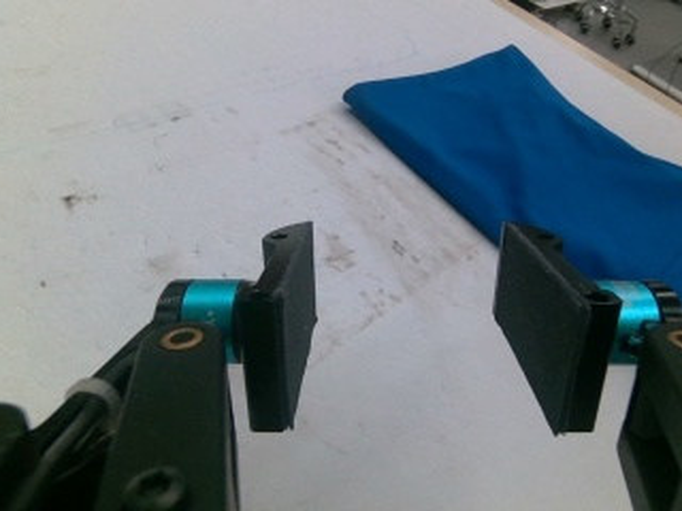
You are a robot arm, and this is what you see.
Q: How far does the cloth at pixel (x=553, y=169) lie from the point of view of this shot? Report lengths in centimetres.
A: approx. 29.8cm
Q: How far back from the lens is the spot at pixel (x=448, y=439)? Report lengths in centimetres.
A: approx. 16.5cm
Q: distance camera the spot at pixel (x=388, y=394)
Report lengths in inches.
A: approx. 6.7in
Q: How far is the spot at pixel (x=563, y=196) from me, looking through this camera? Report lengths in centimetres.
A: approx. 28.1cm
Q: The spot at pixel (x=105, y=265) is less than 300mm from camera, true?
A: yes
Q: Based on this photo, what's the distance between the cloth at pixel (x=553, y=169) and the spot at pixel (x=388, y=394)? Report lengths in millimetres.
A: approx. 207mm
